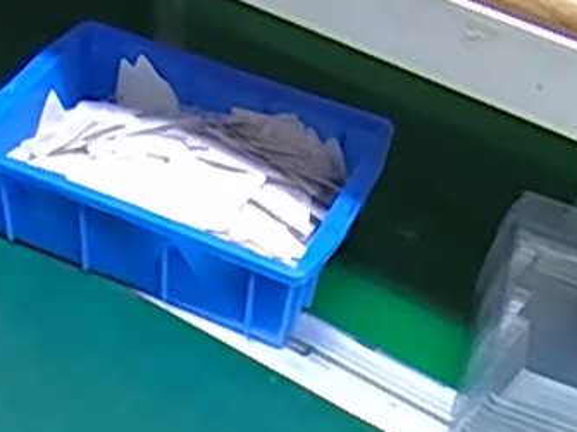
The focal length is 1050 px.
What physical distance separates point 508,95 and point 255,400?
0.666 ft

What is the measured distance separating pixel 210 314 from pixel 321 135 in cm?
12.6

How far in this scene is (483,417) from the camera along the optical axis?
48.4cm

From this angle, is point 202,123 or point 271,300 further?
point 202,123

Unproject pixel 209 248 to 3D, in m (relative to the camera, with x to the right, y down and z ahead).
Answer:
(-0.039, 0.016, 0.517)

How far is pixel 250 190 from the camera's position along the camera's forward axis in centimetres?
54.8

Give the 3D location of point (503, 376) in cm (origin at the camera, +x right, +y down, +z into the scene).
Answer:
(9.9, 7.4, 48.8)

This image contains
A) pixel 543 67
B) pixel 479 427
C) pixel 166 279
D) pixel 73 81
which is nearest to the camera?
pixel 543 67

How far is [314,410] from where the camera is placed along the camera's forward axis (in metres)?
0.523

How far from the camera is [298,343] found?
0.548 meters

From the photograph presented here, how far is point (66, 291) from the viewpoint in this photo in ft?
1.845

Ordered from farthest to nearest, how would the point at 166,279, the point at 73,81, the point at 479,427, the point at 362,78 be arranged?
the point at 362,78 > the point at 73,81 > the point at 166,279 > the point at 479,427

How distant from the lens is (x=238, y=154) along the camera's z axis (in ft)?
1.878

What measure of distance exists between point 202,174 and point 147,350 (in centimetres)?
9.6

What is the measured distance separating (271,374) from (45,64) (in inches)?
8.55

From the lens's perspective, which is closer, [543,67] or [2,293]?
[543,67]

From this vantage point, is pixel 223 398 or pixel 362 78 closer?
pixel 223 398

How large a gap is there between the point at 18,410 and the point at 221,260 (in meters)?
0.124

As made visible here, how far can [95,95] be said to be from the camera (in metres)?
0.621

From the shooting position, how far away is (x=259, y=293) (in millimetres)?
519

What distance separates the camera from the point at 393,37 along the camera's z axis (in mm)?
436

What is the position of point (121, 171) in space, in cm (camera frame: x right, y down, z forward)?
(-9.0, -2.4, 56.3)

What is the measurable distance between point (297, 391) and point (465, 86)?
0.185 meters
